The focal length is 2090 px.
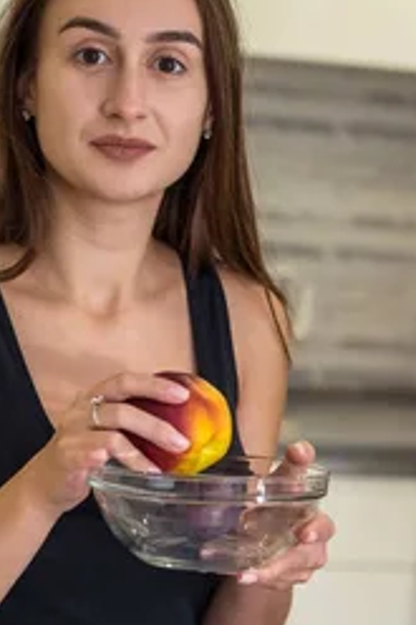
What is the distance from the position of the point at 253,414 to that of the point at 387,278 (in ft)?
6.82

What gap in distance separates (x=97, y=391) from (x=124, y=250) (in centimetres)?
35

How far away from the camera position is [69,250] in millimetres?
1865

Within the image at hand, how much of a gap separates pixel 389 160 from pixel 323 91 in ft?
0.60

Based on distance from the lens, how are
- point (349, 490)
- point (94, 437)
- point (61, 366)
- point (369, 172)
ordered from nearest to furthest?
point (94, 437), point (61, 366), point (349, 490), point (369, 172)

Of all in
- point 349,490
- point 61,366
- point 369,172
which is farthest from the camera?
point 369,172

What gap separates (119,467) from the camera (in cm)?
157

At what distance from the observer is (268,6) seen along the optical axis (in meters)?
3.44

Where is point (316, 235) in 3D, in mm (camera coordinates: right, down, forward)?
(202, -143, 3926)

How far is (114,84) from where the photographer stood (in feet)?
5.79

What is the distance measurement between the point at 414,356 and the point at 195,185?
211 centimetres

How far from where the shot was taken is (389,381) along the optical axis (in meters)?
3.99

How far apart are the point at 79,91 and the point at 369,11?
1.79 m

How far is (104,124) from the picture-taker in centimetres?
176

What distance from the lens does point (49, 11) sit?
1.81m

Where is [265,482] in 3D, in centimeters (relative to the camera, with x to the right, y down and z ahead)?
(4, 13, 160)

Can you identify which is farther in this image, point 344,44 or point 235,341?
point 344,44

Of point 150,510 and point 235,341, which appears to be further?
point 235,341

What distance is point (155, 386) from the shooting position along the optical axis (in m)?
1.54

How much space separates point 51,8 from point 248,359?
37cm

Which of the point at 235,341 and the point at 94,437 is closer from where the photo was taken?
the point at 94,437

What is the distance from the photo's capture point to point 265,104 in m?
3.87

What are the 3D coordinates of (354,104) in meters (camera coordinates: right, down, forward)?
(0.27, -0.38, 3.92)
